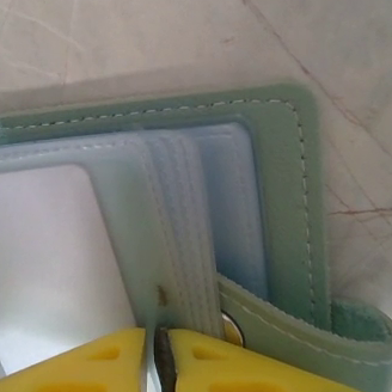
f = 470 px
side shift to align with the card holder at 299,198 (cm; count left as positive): -2.3
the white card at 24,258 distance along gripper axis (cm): 0.8
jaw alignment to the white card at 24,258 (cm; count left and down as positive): [2.6, -1.7]
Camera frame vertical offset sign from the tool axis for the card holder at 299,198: up
